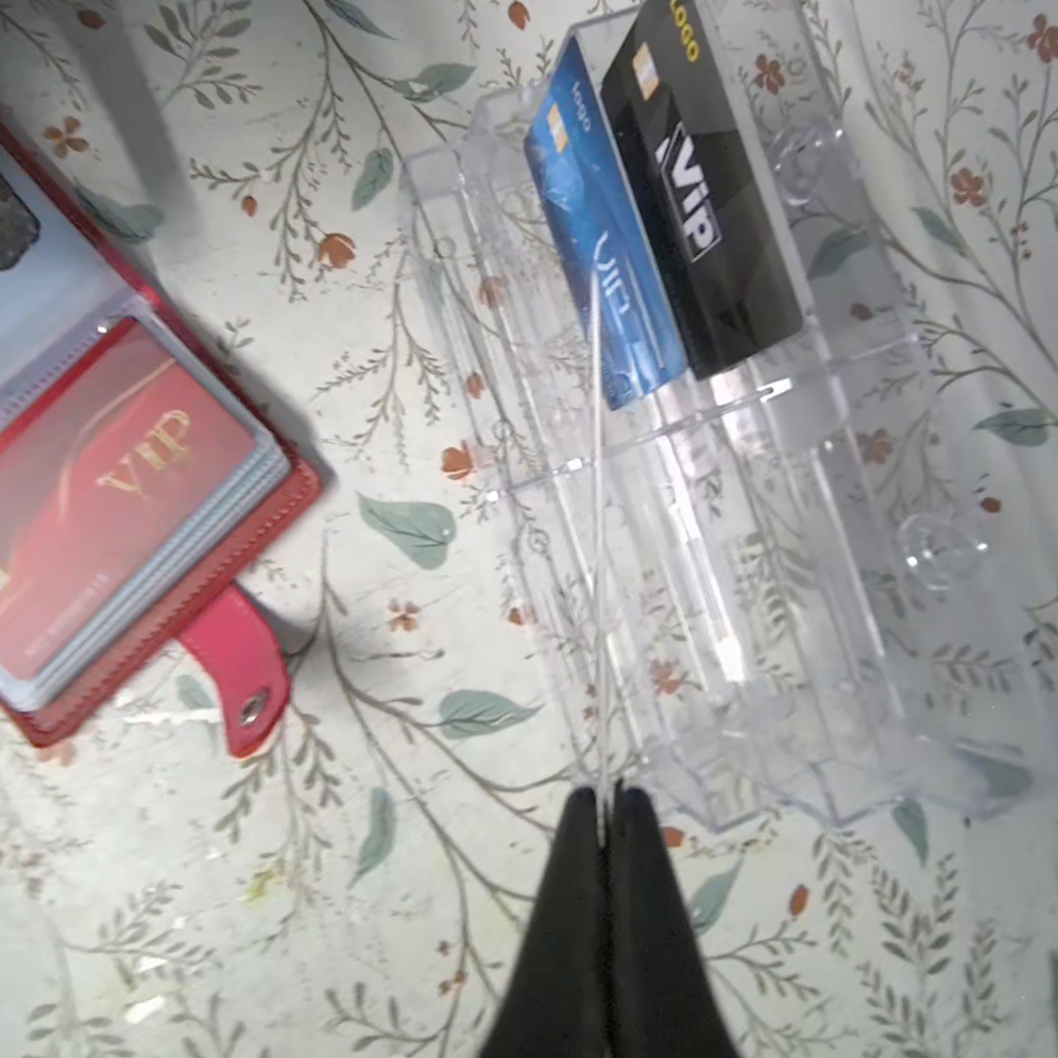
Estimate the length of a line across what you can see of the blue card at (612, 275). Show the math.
True size ~ 8.5 cm
Opposite edges: (551, 80), (649, 393)
Apparent size = sqrt((649 - 551)**2 + (393 - 80)**2) = 328 px
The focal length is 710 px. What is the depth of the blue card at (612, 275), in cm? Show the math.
Depth = focal length * true size / apparent size = 710 * 8.5 / 328 = 18.4 cm
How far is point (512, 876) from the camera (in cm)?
22.9
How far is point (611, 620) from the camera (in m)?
0.241
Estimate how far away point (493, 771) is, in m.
0.231
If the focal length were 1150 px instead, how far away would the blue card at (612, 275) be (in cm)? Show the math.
Depth = focal length * true size / apparent size = 1150 * 8.5 / 328 = 29.8 cm
